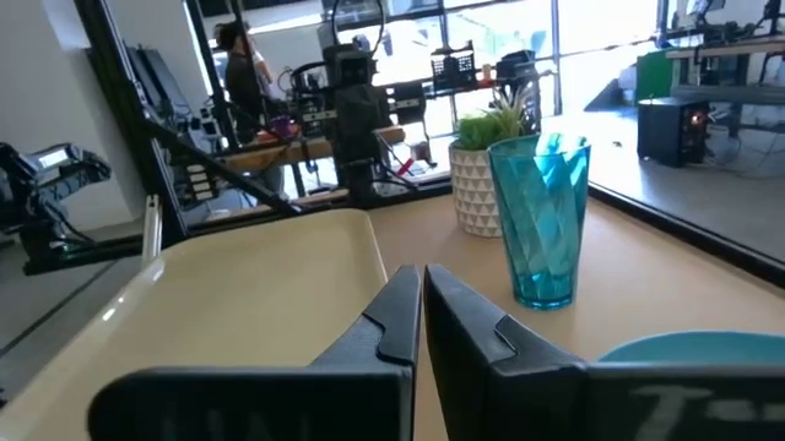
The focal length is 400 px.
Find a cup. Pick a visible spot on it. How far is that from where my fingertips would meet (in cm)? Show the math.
Where the fingertips would meet: at (428, 291), depth: about 10.9 cm
Cup: at (537, 163), depth: about 31.8 cm
Forward = object depth - fingertip depth = 31.8 - 10.9 = 20.9 cm
Right of the fingertips: about 10.7 cm
Down from the fingertips: about -6.6 cm
Straight-line distance = sqrt(forward^2 + right^2 + down^2) = sqrt(20.9^2 + 10.7^2 + (-6.6)^2) = 24.4 cm
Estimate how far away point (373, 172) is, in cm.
76.4
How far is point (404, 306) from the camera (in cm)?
8.0
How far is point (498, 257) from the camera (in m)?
0.525
